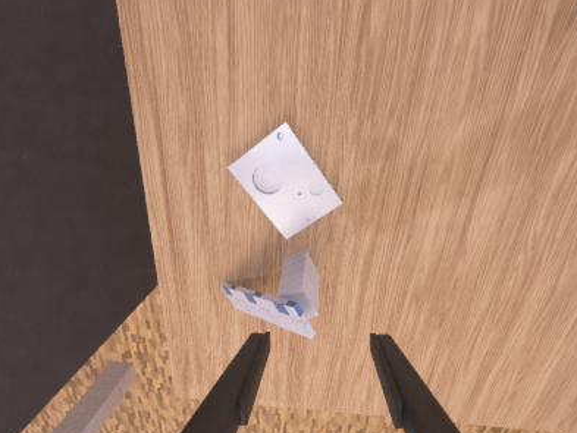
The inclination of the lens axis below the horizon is 68 deg.
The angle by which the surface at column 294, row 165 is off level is 0 deg.
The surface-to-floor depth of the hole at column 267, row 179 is 1 centimetre.
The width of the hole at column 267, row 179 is 5 centimetres.
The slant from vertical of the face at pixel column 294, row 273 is 0 deg.
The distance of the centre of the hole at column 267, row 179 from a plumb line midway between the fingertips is 8 centimetres.
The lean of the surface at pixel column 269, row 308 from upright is 50 deg.
